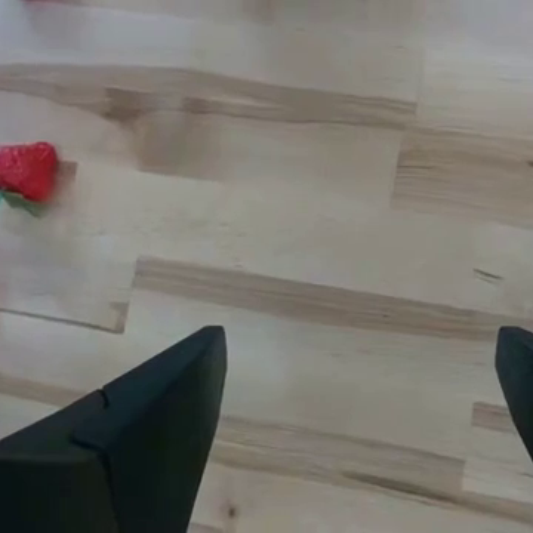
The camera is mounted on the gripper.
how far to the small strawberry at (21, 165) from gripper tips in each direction left 16.7 cm, up 1.7 cm, forward 15.0 cm
